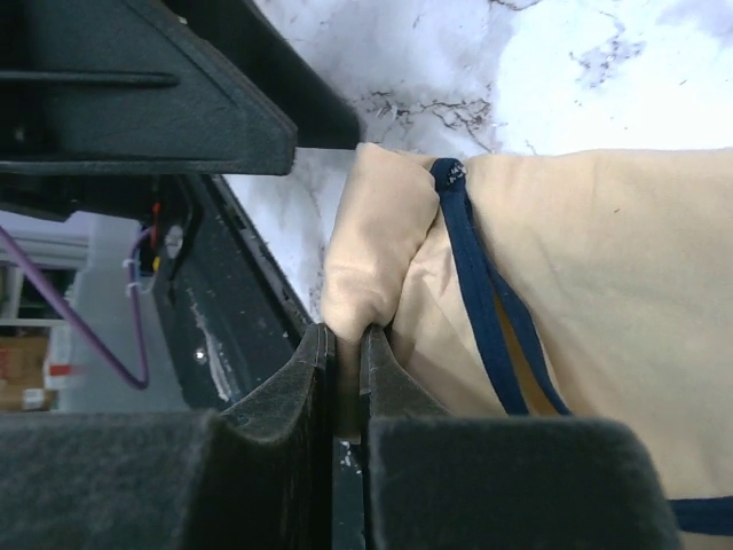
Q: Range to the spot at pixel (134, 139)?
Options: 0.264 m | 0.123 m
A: 0.123 m
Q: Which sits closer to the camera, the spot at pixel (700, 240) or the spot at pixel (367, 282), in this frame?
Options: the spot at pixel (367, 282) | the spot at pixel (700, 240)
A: the spot at pixel (700, 240)
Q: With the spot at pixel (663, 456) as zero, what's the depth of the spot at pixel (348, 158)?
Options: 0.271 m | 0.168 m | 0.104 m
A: 0.104 m
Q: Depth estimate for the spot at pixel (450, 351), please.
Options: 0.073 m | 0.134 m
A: 0.134 m
